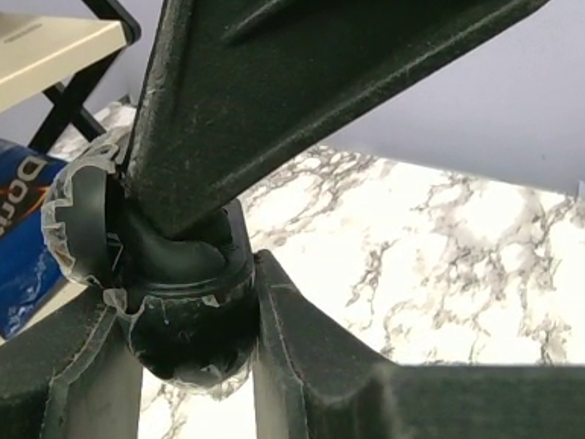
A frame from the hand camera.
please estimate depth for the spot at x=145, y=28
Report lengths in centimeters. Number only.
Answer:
86.3
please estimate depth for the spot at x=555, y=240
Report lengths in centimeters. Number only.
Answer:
61.2
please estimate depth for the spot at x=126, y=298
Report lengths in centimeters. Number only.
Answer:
10.8
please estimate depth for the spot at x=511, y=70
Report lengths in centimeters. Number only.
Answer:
67.8
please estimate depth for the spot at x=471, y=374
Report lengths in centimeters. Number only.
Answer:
3.5
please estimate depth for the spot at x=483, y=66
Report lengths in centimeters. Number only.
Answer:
68.7
